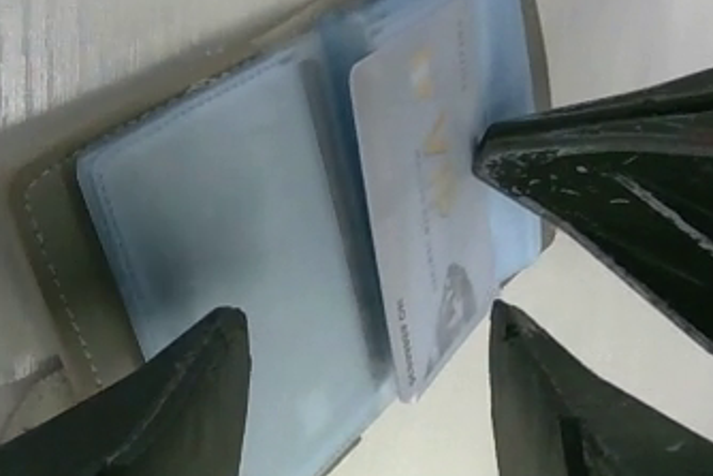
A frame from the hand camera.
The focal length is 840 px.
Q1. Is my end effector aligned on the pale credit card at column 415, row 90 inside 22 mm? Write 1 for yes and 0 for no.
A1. 1

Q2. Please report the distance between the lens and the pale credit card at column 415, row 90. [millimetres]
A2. 191 mm.

